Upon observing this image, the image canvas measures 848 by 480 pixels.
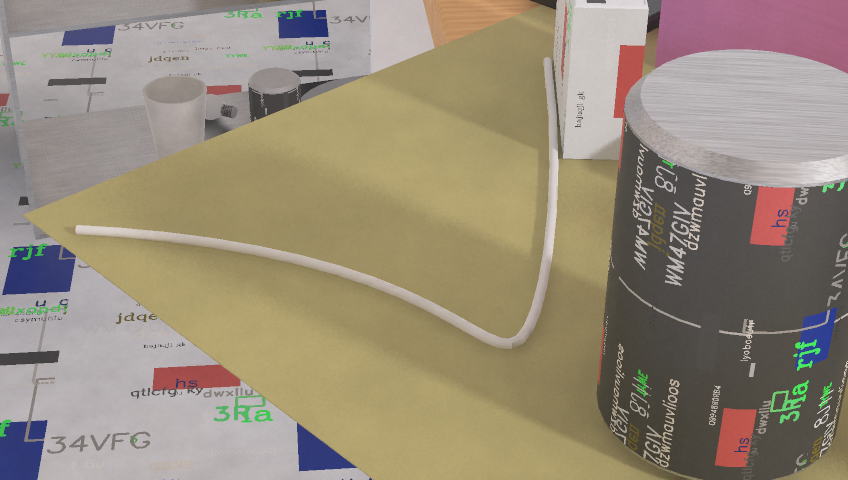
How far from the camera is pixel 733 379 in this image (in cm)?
40.7

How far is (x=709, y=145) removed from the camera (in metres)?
0.381

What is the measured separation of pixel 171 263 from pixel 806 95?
0.237m

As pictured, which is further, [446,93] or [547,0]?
[547,0]

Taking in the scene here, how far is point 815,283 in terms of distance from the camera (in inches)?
15.42

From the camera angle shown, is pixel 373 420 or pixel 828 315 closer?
pixel 828 315

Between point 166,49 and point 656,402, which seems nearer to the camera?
point 656,402

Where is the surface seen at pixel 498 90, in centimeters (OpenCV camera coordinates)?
(3.3, -6.6, 64.5)

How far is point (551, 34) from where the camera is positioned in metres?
0.693

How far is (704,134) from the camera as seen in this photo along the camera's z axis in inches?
15.18

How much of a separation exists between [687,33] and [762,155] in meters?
0.279

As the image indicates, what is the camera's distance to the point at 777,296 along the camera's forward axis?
39.1 centimetres

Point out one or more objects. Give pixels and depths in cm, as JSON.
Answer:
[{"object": "can", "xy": [729, 267], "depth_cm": 38.8}]

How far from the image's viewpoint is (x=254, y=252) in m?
0.531

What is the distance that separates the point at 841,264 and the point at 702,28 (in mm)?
265

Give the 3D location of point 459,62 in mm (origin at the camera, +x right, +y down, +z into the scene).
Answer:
(16, -81, 667)

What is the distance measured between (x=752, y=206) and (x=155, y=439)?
1.172 m

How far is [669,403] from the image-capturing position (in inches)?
16.52
